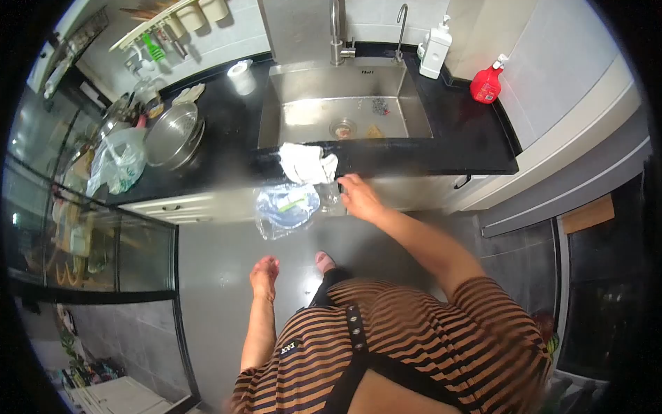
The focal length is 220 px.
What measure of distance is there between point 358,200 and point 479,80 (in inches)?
26.63

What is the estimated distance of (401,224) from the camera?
410 mm

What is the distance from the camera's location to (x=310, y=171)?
1.873 feet

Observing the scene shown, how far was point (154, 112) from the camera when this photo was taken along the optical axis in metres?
0.685

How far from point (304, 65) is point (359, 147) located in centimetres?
43.1

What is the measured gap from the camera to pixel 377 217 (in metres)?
0.428

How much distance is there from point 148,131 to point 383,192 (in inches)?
43.76

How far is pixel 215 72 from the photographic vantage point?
70.7 cm

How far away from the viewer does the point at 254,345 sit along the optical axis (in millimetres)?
353

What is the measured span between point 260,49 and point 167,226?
1289 millimetres

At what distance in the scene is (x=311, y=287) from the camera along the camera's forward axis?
1.225 meters

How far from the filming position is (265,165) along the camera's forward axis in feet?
1.964

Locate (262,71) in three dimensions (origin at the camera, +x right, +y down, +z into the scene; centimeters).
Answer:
(-26.3, -51.8, 67.5)

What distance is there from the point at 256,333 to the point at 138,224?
1339 mm

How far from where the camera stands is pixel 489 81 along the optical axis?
52.1 cm

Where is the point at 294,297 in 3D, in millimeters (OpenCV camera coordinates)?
(-229, 567, 1249)

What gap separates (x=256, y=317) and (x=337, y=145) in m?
0.488

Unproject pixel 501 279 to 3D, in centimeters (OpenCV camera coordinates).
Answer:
(117.1, 49.0, 106.5)
